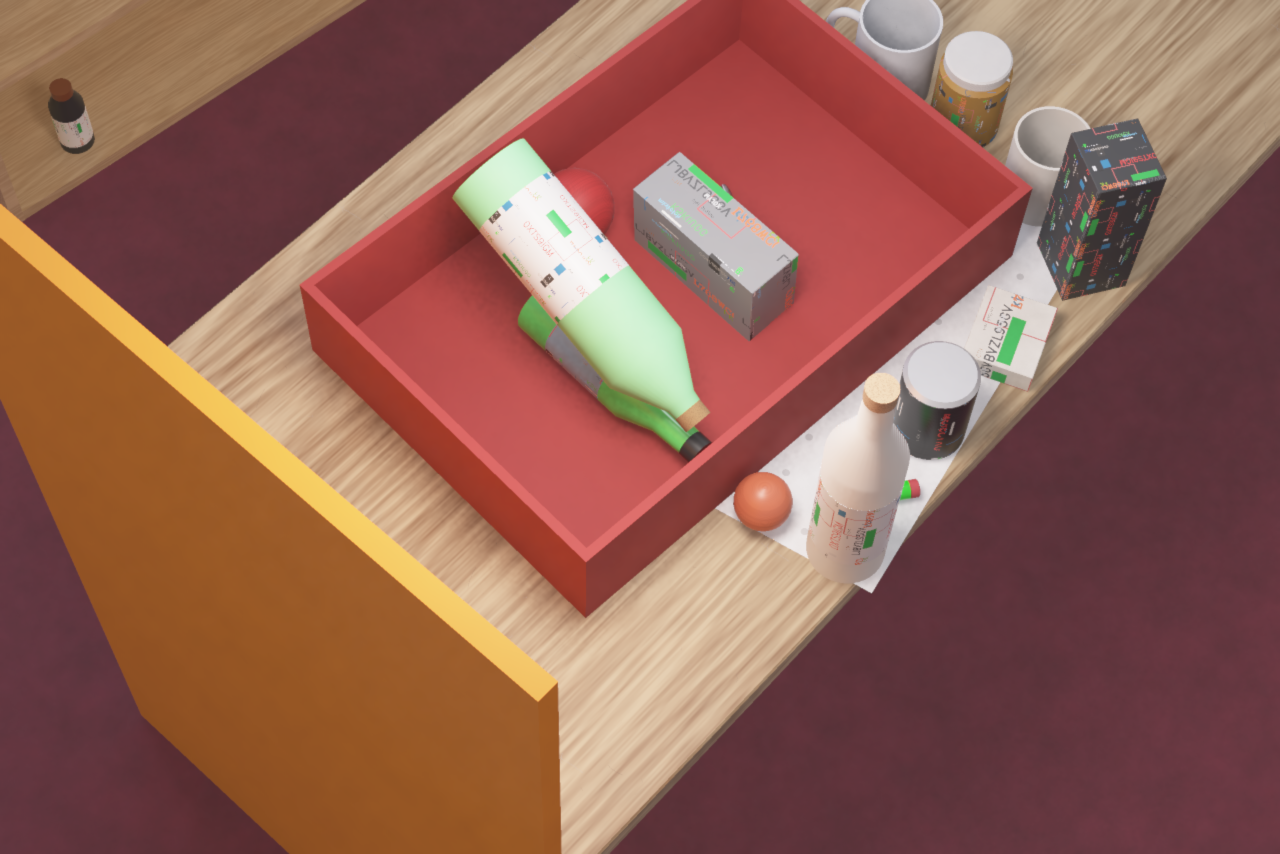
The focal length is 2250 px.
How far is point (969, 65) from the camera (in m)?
2.297
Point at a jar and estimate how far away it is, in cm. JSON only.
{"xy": [974, 84], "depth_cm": 228.8}
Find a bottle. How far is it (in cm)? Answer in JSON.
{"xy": [859, 487], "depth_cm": 197.1}
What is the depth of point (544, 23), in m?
3.313
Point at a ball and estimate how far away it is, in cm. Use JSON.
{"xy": [763, 501], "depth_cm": 211.5}
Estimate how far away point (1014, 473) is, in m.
2.961
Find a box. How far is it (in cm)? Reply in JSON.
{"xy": [1009, 336], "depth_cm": 224.2}
